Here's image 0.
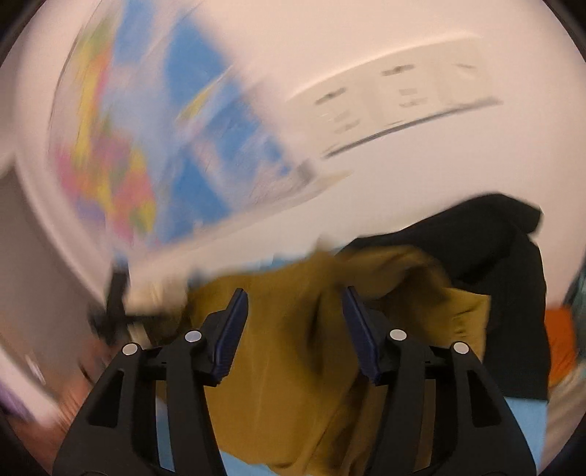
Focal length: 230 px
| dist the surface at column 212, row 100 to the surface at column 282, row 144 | 11.9 cm |
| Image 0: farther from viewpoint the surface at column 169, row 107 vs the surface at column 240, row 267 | the surface at column 240, row 267 |
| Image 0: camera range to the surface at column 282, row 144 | 27.1 cm |
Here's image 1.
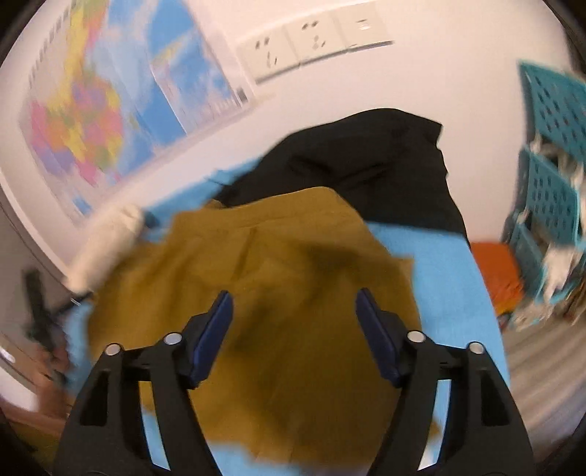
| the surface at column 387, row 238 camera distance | 21.1 cm |
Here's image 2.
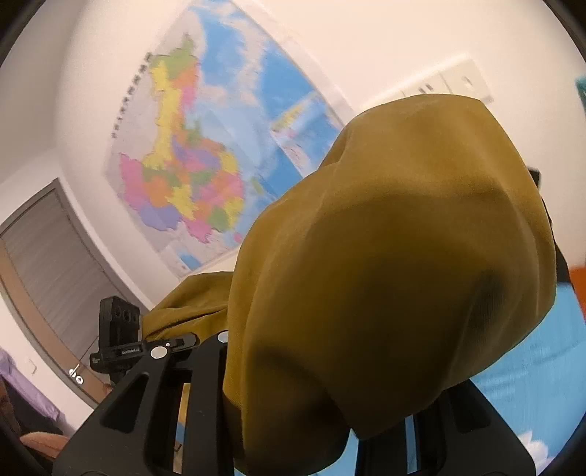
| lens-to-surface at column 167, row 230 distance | 71.3 cm |
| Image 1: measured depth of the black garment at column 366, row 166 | 24.7 cm |
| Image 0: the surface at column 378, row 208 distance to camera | 28.5 cm |
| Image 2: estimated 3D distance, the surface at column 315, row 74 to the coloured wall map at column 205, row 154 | 30.6 cm |
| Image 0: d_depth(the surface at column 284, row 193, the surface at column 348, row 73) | 12.2 cm |
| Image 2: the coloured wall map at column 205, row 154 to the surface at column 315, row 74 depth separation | 16.3 cm |
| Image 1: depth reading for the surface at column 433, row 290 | 15.4 cm |
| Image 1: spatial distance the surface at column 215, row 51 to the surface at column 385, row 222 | 39.1 cm |
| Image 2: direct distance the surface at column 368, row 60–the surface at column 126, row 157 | 75.4 cm |
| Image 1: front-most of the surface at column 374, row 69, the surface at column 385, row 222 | the surface at column 385, row 222 |
